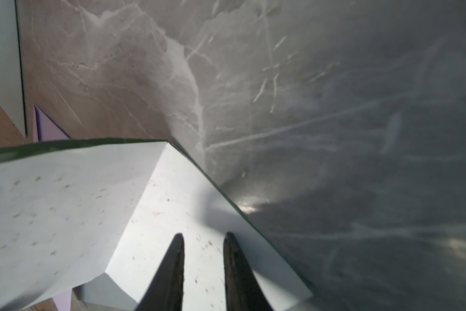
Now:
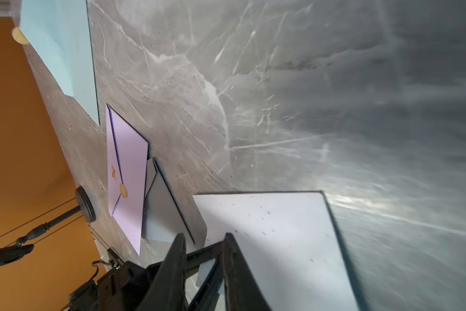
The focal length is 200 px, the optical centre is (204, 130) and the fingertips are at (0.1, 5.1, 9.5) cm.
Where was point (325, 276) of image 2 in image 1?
out of view
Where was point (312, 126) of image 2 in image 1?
[364, 84]
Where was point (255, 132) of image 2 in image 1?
[250, 113]
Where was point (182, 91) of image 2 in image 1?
[132, 64]
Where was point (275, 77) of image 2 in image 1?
[289, 1]
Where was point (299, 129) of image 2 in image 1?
[336, 95]
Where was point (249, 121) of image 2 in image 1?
[239, 95]
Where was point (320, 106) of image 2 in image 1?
[382, 40]
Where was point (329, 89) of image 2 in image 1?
[404, 0]
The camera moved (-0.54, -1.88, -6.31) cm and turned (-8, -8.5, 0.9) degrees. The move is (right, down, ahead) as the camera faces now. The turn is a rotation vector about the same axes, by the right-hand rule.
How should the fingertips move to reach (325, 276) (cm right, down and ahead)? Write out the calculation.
Same point in image 1: out of view, so can't triangulate
Depth by eye: about 13.3 cm
Right of the camera: about 8.1 cm
Down from the camera: about 9.1 cm
From the fingertips = (right, down, depth) - fingertips = (8.1, 9.1, 13.3) - (0.1, 5.1, 9.5) = (8.0, 4.0, 3.8) cm
Would the fingertips close on that exact spot? no
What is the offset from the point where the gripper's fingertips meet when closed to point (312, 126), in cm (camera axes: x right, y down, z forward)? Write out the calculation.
Same point in image 1: (364, 84)
Lens distortion: small
Corrected for the turn = (364, 84) rotated by (8, 8.5, -0.9) degrees = (429, 40)
Disparity in x = 429 - 312 = 117 px
Pixels from centre = 429 - 204 = 225 px
Depth = (focal length * move right - pixels from centre * move ahead) / disparity = (200 * (-0.54) - 225 * (-6.31)) / 117 = (-108 - (-1419.75)) / 117 = 1311.75 / 117 = 11.2 cm
Right of the camera = (x - centre x) * depth / focal length = (312 - 204) * 11.2 / 200 = 6.0 cm
Down from the camera = (y - centre y) * depth / focal length = (126 - 130) * 11.2 / 200 = -0.2 cm
From the fingertips = (right, down, depth) - fingertips = (6.0, -0.2, 11.2) - (0.1, 5.1, 9.5) = (5.9, -5.3, 1.7) cm
Would the fingertips close on that exact spot? no
